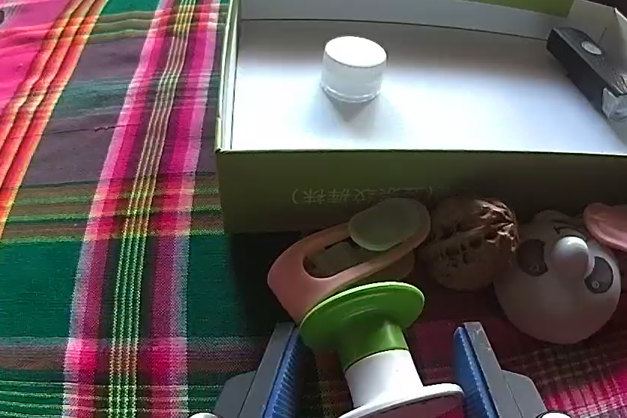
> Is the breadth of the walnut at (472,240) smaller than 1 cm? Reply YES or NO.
NO
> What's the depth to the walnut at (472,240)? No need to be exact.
The camera is 13 cm from the walnut at (472,240).
